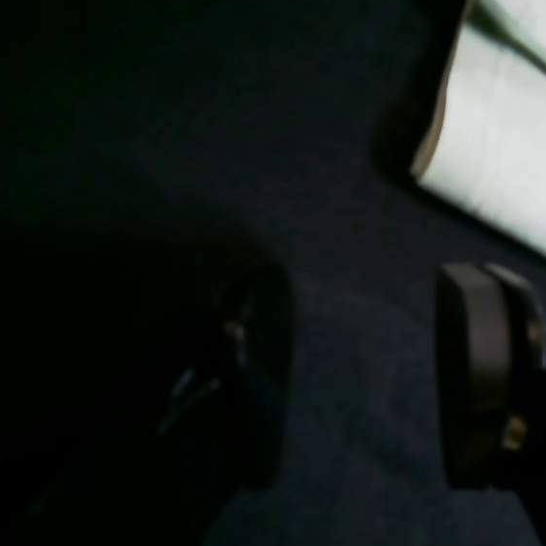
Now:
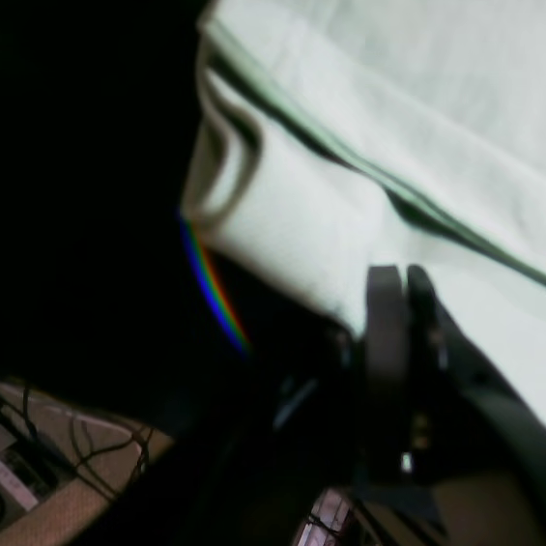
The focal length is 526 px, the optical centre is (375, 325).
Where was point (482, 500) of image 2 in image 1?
on the gripper
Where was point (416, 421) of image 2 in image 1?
on the gripper
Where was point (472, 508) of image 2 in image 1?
on the gripper
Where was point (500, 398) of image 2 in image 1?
on the gripper
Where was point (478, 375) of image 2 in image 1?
on the gripper
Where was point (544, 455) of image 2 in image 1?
on the gripper
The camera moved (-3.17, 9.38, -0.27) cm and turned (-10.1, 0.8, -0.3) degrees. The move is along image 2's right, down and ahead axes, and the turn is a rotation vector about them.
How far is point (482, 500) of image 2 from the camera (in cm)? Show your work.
Match in image 1: it moves with the camera, so can't triangulate
Depth: about 7.6 cm
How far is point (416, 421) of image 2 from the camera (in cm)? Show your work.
Match in image 1: it moves with the camera, so can't triangulate
Depth: about 9.8 cm
